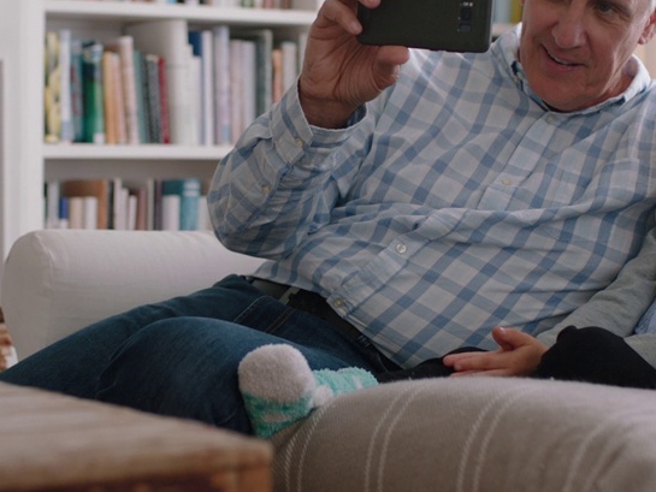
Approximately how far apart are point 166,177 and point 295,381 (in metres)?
2.20

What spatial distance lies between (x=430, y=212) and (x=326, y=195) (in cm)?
14

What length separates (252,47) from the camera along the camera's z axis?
3393mm

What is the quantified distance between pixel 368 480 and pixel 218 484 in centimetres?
39

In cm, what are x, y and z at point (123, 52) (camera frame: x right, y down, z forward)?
(-46, -44, 325)

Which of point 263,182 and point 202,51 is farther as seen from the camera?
point 202,51

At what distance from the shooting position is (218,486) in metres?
0.85

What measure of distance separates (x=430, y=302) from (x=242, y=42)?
1.82 metres

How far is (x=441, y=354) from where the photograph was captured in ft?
5.47

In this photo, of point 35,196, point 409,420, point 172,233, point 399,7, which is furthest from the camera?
point 35,196

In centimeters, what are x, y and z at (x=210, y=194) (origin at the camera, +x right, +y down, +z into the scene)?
(-14, -6, 171)

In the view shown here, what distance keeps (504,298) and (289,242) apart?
0.89 feet

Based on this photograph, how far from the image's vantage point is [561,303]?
1.68m

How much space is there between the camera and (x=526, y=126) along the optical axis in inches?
71.0

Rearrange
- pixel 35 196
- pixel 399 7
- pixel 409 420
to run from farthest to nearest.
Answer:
pixel 35 196 > pixel 399 7 > pixel 409 420

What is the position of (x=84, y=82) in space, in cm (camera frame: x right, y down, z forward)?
(-54, -37, 324)

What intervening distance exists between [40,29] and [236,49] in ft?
1.57

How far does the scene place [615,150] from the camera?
1748mm

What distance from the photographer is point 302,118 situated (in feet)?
5.40

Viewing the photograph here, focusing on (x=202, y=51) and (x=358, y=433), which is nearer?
(x=358, y=433)

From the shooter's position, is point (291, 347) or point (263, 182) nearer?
point (291, 347)

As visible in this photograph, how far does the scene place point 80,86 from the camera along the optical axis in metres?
3.24

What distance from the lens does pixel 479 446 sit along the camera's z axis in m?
1.14
